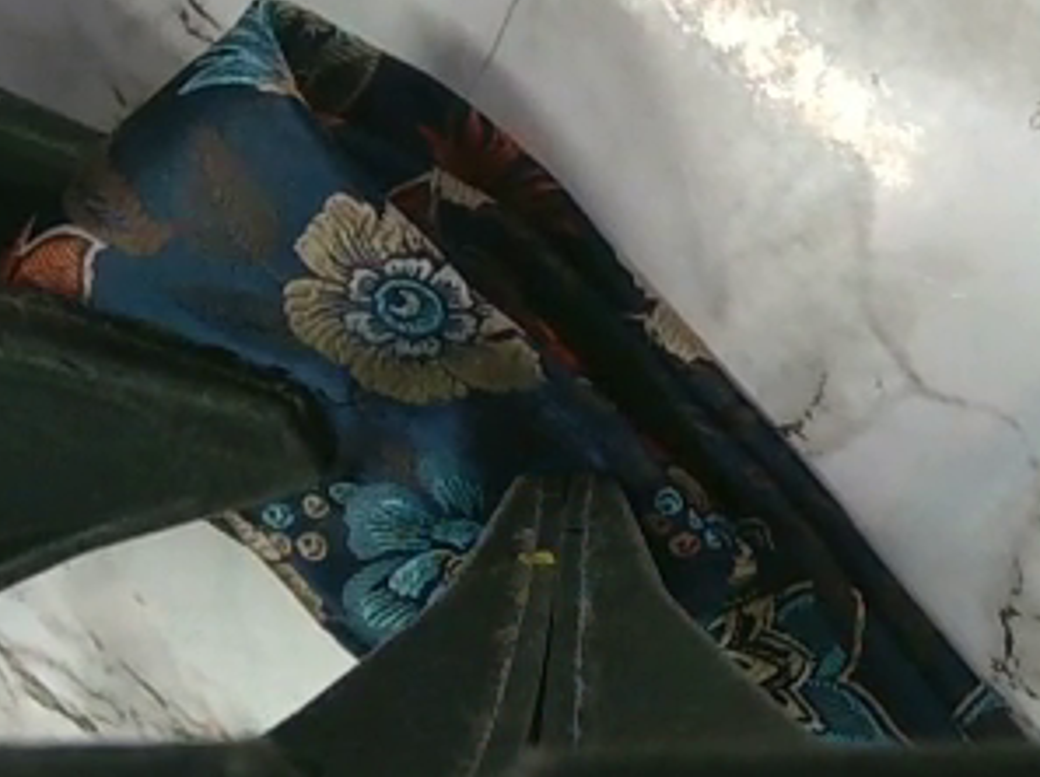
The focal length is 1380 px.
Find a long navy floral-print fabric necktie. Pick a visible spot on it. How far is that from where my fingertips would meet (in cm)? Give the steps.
Where the fingertips would meet: pixel (569, 511), depth: about 14.9 cm
Long navy floral-print fabric necktie: pixel (309, 208), depth: about 13.2 cm
Ahead = object depth - fingertip depth = 13.2 - 14.9 = -1.7 cm
Right of the fingertips: about -2.4 cm
Down from the fingertips: about -3.1 cm
Distance = sqrt(ahead^2 + right^2 + down^2) = sqrt((-1.7)^2 + (-2.4)^2 + (-3.1)^2) = 4.3 cm
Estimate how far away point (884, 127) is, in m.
0.14
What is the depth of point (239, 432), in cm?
13.5
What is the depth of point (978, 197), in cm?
13.6
